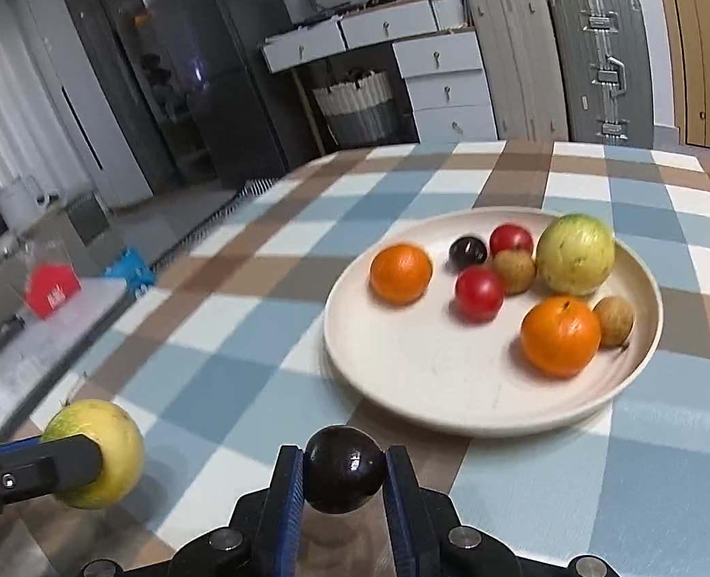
(1) Report the depth value at point x=450, y=484. (Unit: millimetres) A rough figure will do. Use a full sentence.
Solution: In this image, the depth of point x=450, y=484 is roughly 169 millimetres.
(2) Work out how far point x=305, y=122 is from the camera's viewpoint. (Unit: millimetres) A rough figure will do. Use a full sentence.
Solution: Point x=305, y=122 has a depth from the camera of 2150 millimetres.
(3) If you measured from the camera, would point x=492, y=177 or point x=196, y=122 be closer? Use a full sentence.
Solution: Of point x=492, y=177 and point x=196, y=122, the one in front from the camera's view is point x=492, y=177.
(4) Depth reading at point x=290, y=29 in millimetres? A rough figure will do. Use a full sentence.
Solution: The scene depth at point x=290, y=29 is 1777 millimetres.
(5) Farther one, point x=678, y=269 or point x=31, y=565? Use a full sentence.
Solution: Of point x=678, y=269 and point x=31, y=565, the one farther from the camera is point x=678, y=269.
